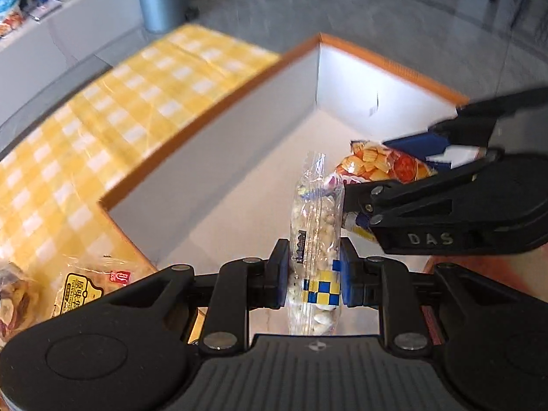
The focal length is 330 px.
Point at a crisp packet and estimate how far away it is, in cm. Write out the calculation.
Location: (314, 297)
Endpoints: (289, 244), (339, 245)
Apparent span = sqrt((339 - 289)**2 + (245 - 244)**2) = 50 px
Real span ~ 2.1 cm
Depth = focal length * real span / apparent span = 330 * 2.1 / 50 = 13.9 cm
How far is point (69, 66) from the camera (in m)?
1.099
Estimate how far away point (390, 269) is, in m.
0.094
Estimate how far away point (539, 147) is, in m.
0.117
